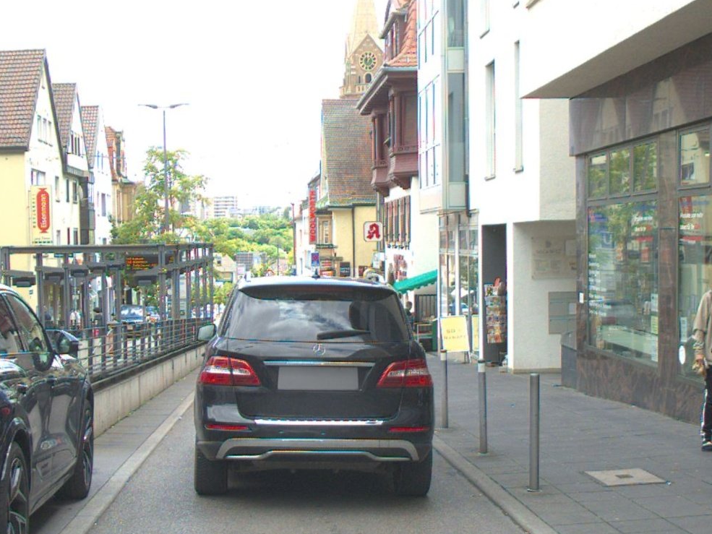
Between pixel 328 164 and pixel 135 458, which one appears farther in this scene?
pixel 328 164

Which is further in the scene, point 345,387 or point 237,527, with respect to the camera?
point 345,387

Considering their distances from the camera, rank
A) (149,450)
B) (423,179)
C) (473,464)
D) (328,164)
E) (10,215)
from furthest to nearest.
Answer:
(328,164), (10,215), (423,179), (149,450), (473,464)

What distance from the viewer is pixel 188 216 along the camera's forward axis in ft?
140

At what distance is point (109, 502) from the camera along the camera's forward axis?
28.7 feet

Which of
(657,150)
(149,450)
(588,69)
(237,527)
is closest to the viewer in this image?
(237,527)

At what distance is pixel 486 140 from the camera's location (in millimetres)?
26334

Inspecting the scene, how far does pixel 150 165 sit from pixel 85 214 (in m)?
30.7

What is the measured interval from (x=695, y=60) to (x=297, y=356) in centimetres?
702

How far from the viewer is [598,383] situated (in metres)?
17.5

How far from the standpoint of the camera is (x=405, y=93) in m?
39.8

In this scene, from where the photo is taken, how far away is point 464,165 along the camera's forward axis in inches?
1124

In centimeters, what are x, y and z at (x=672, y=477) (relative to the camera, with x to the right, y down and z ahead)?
(266, 169, 989)

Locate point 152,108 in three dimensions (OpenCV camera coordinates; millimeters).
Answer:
(-6984, -5179, 40043)

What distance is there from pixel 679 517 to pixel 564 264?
52.0 feet

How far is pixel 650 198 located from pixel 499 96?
34.2 feet

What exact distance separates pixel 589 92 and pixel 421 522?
34.8 feet

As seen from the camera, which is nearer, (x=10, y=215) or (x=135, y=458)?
(x=135, y=458)

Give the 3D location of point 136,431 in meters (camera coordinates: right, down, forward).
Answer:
(-2.64, 1.88, 13.87)

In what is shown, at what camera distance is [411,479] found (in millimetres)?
9147

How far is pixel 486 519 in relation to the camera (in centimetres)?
853

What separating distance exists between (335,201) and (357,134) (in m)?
5.68

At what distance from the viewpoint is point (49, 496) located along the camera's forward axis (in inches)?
287
